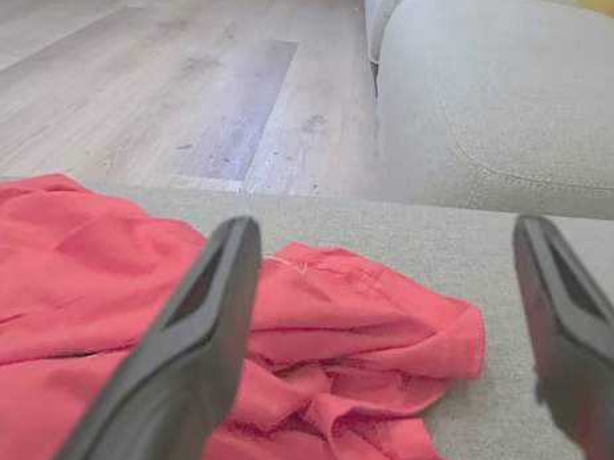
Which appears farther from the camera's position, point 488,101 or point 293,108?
point 293,108

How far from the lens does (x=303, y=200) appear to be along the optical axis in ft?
1.439

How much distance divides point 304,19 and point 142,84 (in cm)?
110.5

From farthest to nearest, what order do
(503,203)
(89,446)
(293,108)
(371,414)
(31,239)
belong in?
(293,108)
(503,203)
(31,239)
(371,414)
(89,446)

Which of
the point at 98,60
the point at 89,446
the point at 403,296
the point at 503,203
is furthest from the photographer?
the point at 98,60

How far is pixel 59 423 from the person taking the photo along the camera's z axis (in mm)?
178

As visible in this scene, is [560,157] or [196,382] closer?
[196,382]

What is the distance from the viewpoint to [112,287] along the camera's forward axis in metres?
0.234

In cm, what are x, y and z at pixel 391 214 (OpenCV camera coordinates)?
(5.6, -1.0, 41.8)

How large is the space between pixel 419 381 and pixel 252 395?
75 mm

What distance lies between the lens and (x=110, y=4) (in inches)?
102.44

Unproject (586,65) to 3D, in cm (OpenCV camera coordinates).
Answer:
(39.0, -22.9, 85.3)

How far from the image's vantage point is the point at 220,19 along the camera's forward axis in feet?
8.437

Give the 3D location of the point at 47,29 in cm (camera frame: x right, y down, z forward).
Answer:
(-84.1, -65.6, 217.3)

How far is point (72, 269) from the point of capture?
0.814ft

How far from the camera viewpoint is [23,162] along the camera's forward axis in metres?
1.301

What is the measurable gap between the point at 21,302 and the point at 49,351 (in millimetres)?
30

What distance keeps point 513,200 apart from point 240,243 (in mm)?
536

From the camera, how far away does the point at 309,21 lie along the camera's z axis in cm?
262.5

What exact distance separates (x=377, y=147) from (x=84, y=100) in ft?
2.365

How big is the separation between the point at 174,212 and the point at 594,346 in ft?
1.146

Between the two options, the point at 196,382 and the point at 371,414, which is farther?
the point at 371,414

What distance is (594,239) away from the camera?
401 mm
